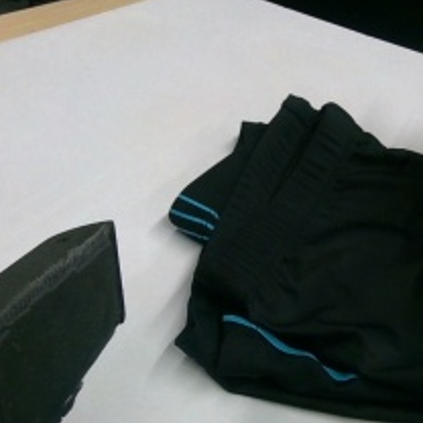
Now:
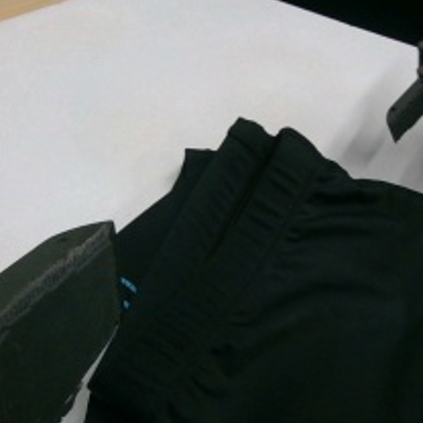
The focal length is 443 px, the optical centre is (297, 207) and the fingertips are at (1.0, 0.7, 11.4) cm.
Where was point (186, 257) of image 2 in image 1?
[254, 196]
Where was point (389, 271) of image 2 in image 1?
[415, 216]
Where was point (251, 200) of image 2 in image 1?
[302, 158]
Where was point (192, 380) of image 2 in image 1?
[271, 276]
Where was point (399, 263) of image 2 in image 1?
out of view
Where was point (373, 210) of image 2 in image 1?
[400, 170]
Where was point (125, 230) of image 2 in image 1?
[199, 179]
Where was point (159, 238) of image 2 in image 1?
[230, 184]
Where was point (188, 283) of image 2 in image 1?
[258, 214]
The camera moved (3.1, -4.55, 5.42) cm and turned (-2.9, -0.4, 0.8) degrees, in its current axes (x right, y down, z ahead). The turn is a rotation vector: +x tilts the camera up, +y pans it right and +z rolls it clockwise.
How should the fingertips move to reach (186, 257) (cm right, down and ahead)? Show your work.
In image 1: (254, 196)
Lens distortion: small
Without the rotation = (254, 196) rotated by (2.9, 0.4, -0.8) degrees = (257, 174)
Disparity in y = 174 − 257 = -83 px
Pixels from centre = 174 − 207 = -33 px
Depth = (focal length × move down − pixels from centre × move ahead) / disparity = (443 × (-4.55) − (-33) × 5.42) / (-83) = (-2015.65 − (-178.86)) / (-83) = -1836.79 / (-83) = 22.1 cm
Right of the camera = (x − centre x) × depth / focal length = (186 − 297) × 22.1 / 443 = -5.5 cm
Down from the camera = (y − centre y) × depth / focal length = (257 − 207) × 22.1 / 443 = 2.5 cm
From the fingertips = (right, down, depth) − fingertips = (-5.5, 2.5, 22.1) − (1.0, 0.7, 11.4) = (-6.5, 1.8, 10.7) cm
Between the fingers? no
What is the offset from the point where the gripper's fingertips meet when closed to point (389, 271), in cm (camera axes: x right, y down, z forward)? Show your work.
In image 1: (415, 216)
Lens distortion: small
Without the rotation = (415, 216) rotated by (2.9, 0.4, -0.8) degrees = (418, 192)
Disparity in y = 192 − 271 = -79 px
Pixels from centre = 192 − 207 = -15 px
Depth = (focal length × move down − pixels from centre × move ahead) / disparity = (443 × (-4.55) − (-15) × 5.42) / (-79) = (-2015.65 − (-81.3)) / (-79) = -1934.35 / (-79) = 24.5 cm
Right of the camera = (x − centre x) × depth / focal length = (389 − 297) × 24.5 / 443 = 5.1 cm
Down from the camera = (y − centre y) × depth / focal length = (271 − 207) × 24.5 / 443 = 3.5 cm
From the fingertips = (right, down, depth) − fingertips = (5.1, 3.5, 24.5) − (1.0, 0.7, 11.4) = (4.1, 2.8, 13.1) cm
Between the fingers? no
